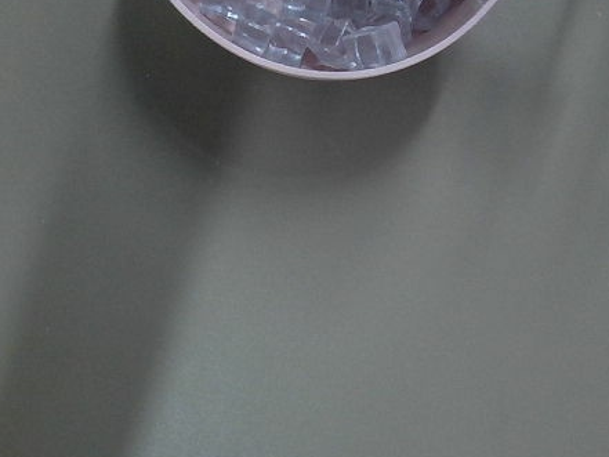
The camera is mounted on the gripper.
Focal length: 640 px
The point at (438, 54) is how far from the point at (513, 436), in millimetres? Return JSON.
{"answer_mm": 249}
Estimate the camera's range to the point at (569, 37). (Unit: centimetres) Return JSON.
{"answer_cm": 40.6}
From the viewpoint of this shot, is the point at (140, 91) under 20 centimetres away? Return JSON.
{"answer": false}
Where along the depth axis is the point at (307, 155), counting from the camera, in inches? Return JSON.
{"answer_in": 15.7}
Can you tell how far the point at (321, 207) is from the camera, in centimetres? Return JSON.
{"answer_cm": 40.0}
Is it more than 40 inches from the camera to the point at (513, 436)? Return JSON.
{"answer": false}
